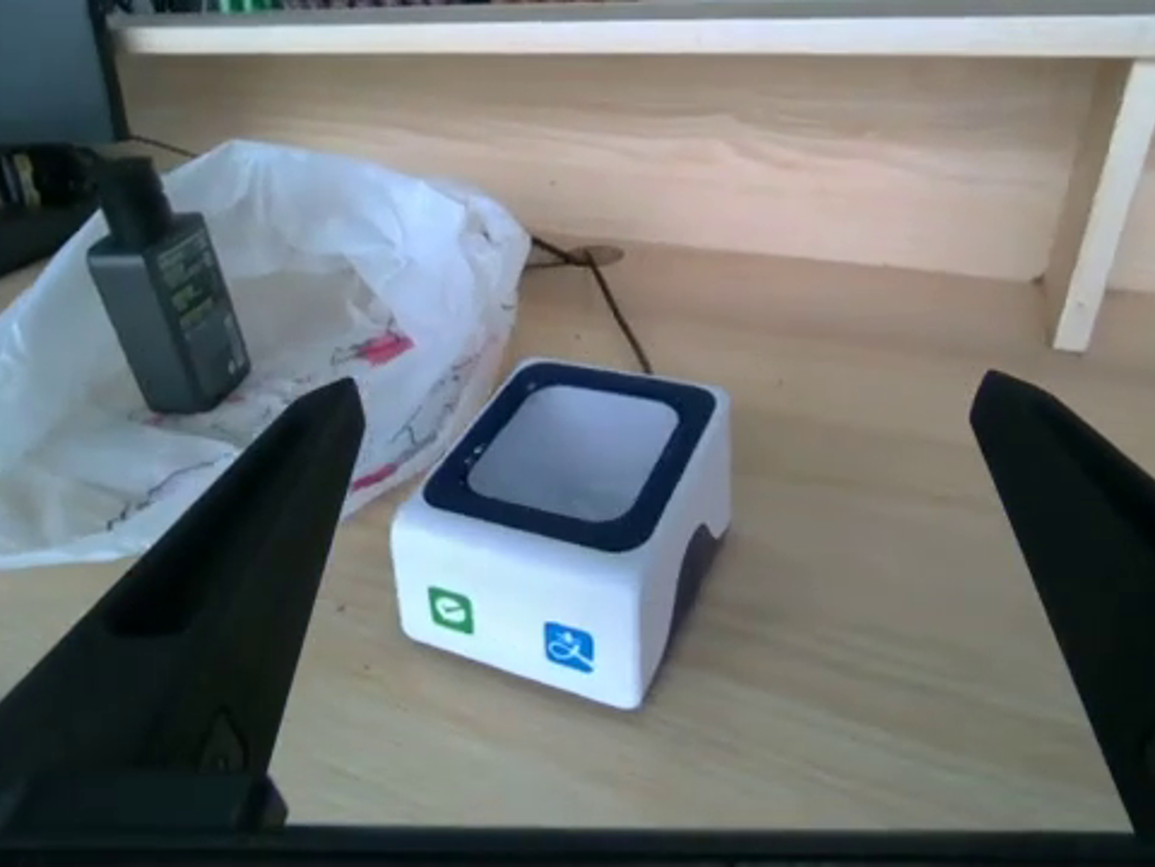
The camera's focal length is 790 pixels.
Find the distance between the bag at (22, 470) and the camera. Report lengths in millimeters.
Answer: 400 millimeters
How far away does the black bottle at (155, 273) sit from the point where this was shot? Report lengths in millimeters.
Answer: 426 millimeters
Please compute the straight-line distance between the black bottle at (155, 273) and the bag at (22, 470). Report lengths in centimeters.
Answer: 12.1 centimeters
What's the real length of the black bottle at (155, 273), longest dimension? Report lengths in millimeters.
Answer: 140 millimeters
